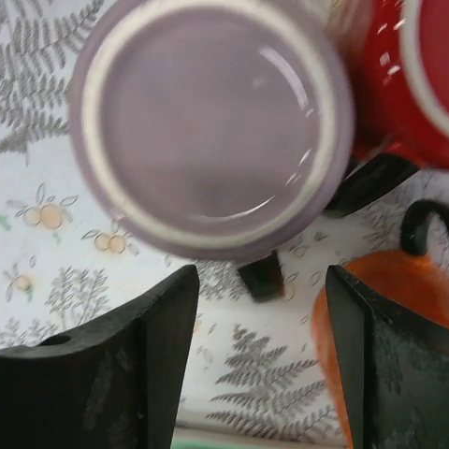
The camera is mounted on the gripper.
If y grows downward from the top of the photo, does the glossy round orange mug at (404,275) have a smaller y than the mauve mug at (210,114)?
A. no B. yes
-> A.
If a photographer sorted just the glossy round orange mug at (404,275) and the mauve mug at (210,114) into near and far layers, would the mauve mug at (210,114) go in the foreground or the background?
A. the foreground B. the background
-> A.
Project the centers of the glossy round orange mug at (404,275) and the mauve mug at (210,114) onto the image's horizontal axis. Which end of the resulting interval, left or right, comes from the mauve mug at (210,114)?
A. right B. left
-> B.
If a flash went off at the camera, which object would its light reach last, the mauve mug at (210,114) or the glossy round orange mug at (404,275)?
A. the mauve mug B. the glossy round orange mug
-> B.
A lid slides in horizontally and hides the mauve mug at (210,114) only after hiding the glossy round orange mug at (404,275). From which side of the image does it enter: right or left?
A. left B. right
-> B.
